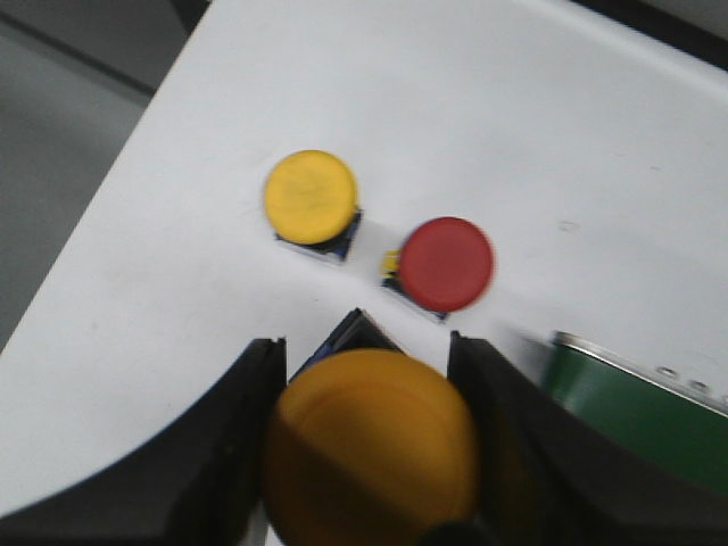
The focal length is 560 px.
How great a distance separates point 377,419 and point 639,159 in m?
0.26

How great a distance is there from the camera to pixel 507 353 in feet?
0.93

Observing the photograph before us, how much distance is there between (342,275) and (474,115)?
0.11 meters

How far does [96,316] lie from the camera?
0.28m

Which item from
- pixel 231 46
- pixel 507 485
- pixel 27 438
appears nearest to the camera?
pixel 507 485

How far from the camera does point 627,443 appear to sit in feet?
0.69

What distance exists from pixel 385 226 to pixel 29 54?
1101 millimetres

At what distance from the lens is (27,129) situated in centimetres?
107.9

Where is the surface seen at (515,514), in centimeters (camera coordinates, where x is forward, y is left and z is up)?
(8.5, -2.3, -4.1)

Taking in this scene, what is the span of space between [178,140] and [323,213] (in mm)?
125

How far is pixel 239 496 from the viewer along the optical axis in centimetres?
8.7

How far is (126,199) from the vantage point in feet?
0.96

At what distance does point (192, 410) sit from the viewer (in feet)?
0.29

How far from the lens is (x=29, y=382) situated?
27.7cm

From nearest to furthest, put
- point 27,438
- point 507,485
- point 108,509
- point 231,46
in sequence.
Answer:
point 108,509, point 507,485, point 27,438, point 231,46

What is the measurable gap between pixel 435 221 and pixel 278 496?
13.8 cm

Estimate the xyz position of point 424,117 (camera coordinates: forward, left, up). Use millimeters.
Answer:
(304, -33, 71)

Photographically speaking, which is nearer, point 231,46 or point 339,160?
point 339,160

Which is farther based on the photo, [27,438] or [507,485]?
[27,438]

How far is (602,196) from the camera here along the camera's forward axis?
29.7cm

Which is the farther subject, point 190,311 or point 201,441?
point 190,311

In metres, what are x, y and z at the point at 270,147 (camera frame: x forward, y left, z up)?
(0.300, 0.051, 0.054)

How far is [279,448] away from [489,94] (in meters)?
0.25
